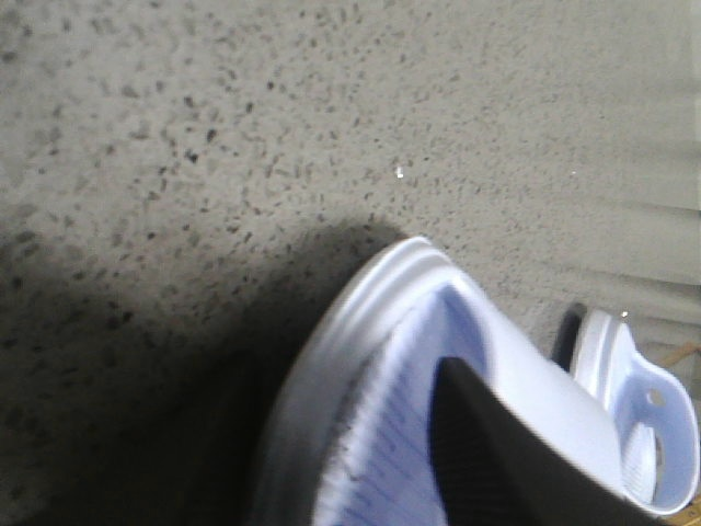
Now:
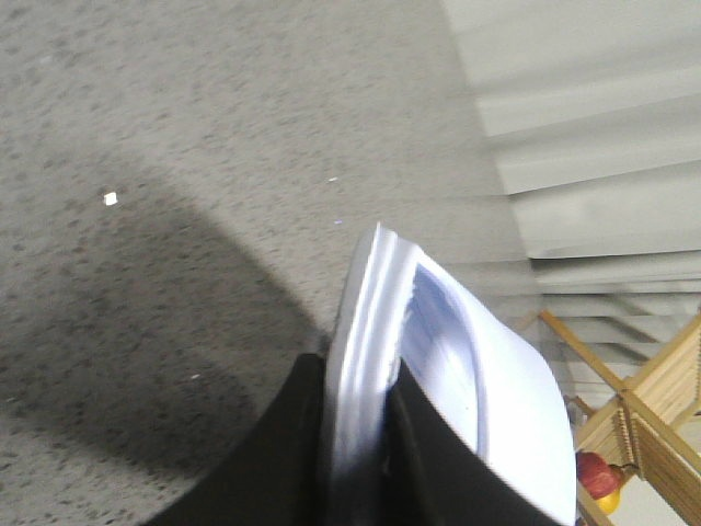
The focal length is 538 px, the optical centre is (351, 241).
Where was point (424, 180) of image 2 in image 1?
[643, 182]
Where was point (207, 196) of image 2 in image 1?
[475, 177]
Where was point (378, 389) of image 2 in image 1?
moved
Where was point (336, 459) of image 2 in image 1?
moved
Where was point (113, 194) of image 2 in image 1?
[405, 163]
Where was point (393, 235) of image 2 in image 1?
moved
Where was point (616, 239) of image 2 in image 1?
out of view
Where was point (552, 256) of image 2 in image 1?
out of view
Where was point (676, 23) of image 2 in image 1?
out of view
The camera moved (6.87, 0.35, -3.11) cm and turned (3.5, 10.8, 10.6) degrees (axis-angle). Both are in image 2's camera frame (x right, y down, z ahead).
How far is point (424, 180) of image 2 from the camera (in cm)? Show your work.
Same point in image 1: (643, 182)
Lens distortion: small
Without the rotation = (643, 182) rotated by (-3.5, -10.8, -10.6) degrees = (510, 179)
Parallax in x = 510 - 424 = 86 px
Pixels from centre = 510 - 351 = 159 px
Depth = (focal length · move right - pixels from centre · move ahead) / parallax = (538 · 6.87 - 159 · (-3.11)) / 86 = (3696.06 - (-494.49)) / 86 = 4190.55 / 86 = 48.7 cm
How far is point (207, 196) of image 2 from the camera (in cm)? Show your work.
Same point in image 1: (475, 177)
Lens distortion: small
Without the rotation = (475, 177) rotated by (-3.5, -10.8, -10.6) degrees = (361, 199)
Parallax in x = 361 - 207 = 154 px
Pixels from centre = 361 - 351 = 10 px
Depth = (focal length · move right - pixels from centre · move ahead) / parallax = (538 · 6.87 - 10 · (-3.11)) / 154 = (3696.06 - (-31.1)) / 154 = 3727.16 / 154 = 24.2 cm
